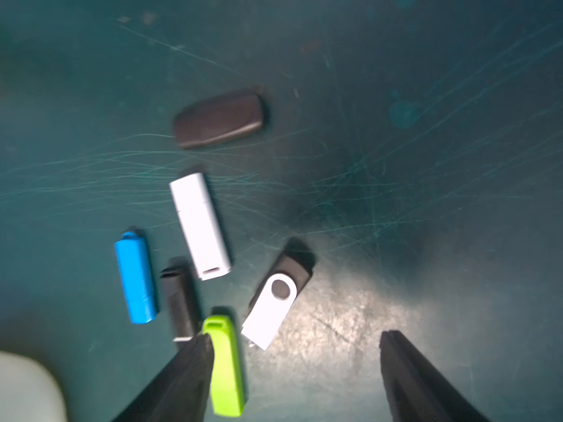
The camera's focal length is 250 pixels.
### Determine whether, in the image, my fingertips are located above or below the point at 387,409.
above

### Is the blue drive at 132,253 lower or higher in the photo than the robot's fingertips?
higher

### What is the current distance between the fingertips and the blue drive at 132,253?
4.8 in

